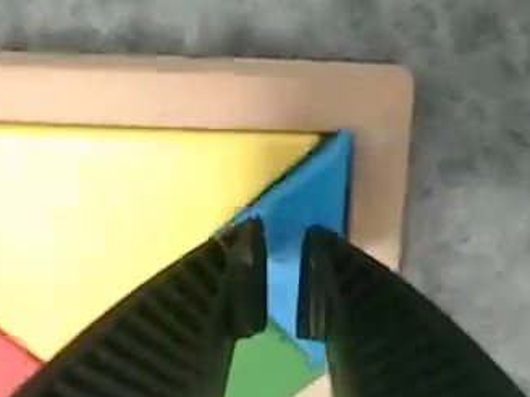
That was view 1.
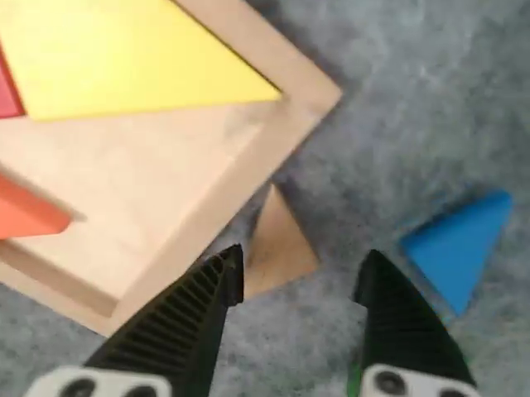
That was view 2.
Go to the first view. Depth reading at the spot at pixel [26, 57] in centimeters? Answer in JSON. {"result_cm": 12.4}
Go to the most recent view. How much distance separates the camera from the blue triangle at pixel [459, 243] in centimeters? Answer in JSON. {"result_cm": 11.8}
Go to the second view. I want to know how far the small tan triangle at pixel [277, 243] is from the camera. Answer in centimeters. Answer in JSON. {"result_cm": 12.0}
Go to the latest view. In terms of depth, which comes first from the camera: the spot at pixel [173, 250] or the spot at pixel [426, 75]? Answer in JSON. {"result": "spot at pixel [426, 75]"}
